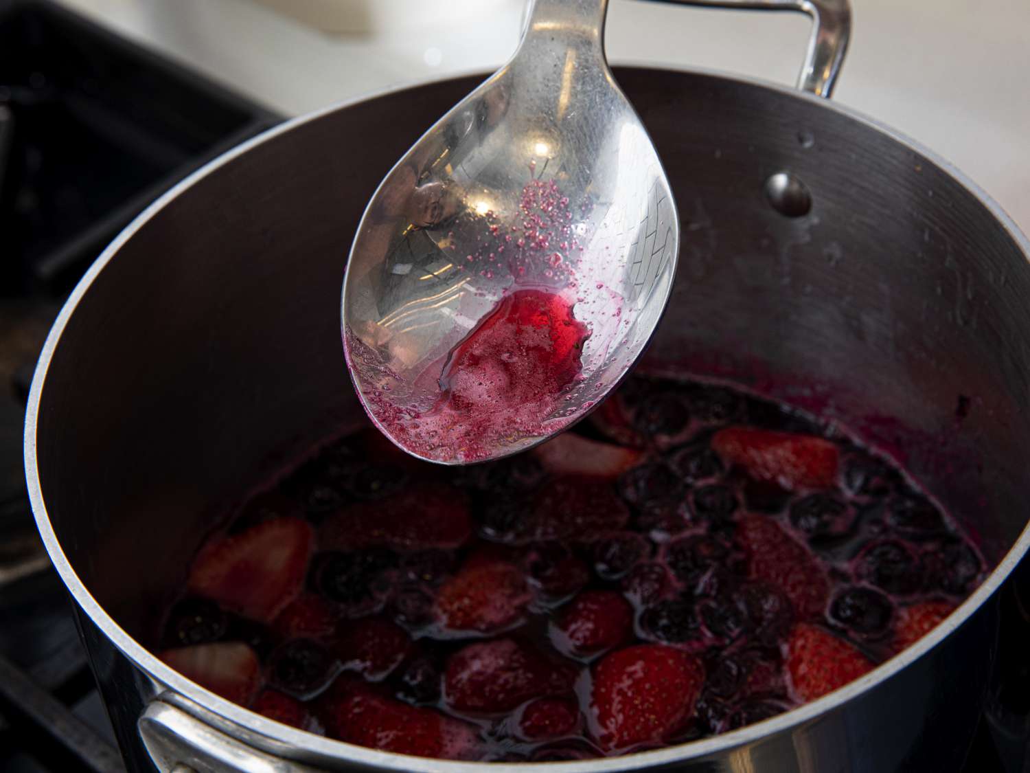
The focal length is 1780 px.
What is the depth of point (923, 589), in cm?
44.1
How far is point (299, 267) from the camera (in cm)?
46.6
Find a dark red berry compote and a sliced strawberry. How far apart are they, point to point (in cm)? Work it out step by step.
Dark red berry compote: at (573, 577), depth ≈ 44.2 cm
Sliced strawberry: at (393, 723), depth ≈ 40.7 cm
Difference across the image ≈ 5.2 cm
Depth difference = 44.2 - 40.7 = 3.5 cm
Distance = sqrt(difference across the image^2 + depth difference^2) = sqrt(5.2^2 + 3.5^2) = 6.3 cm
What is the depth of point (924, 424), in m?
0.468
